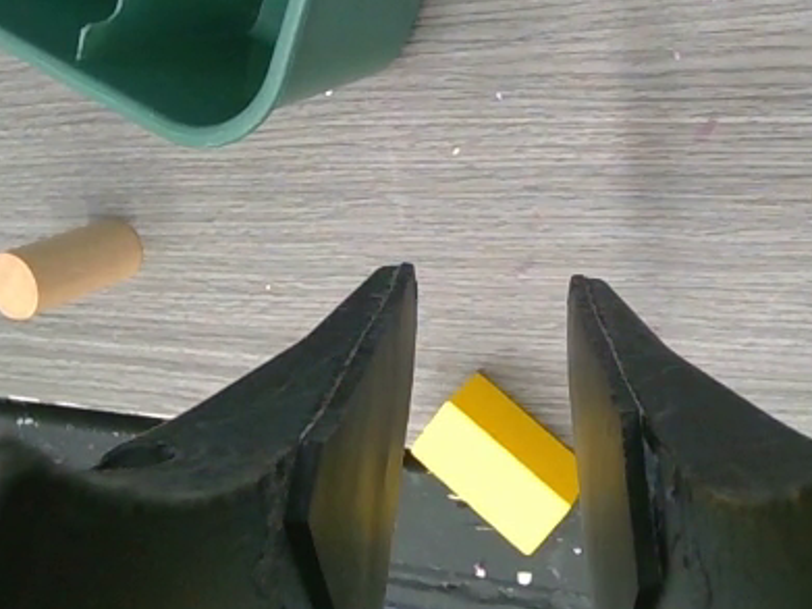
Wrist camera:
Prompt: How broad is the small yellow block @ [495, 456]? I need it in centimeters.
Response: approximately 3.3 centimetres

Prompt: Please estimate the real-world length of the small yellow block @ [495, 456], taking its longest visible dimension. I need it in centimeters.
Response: approximately 5.0 centimetres

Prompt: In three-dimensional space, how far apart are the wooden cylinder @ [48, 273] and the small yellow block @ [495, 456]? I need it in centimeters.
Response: approximately 16.5 centimetres

